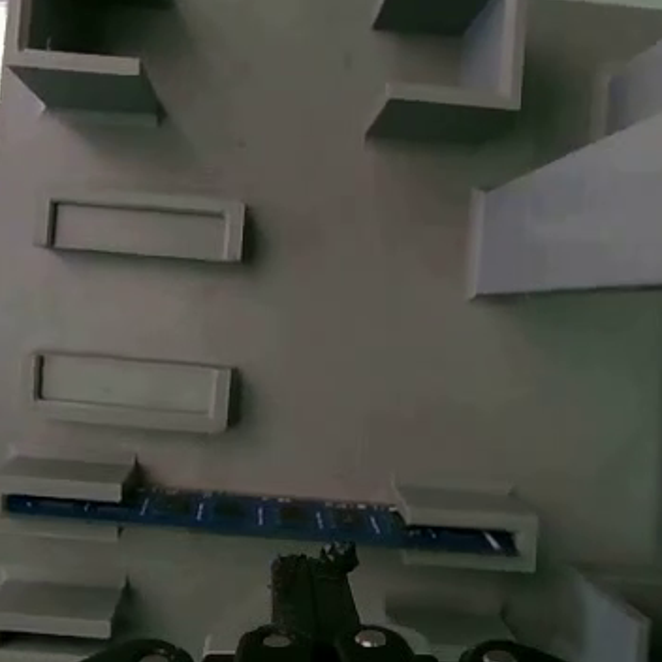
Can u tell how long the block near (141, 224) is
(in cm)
5.6
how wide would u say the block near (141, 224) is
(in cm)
1.7
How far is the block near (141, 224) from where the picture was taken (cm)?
20.9
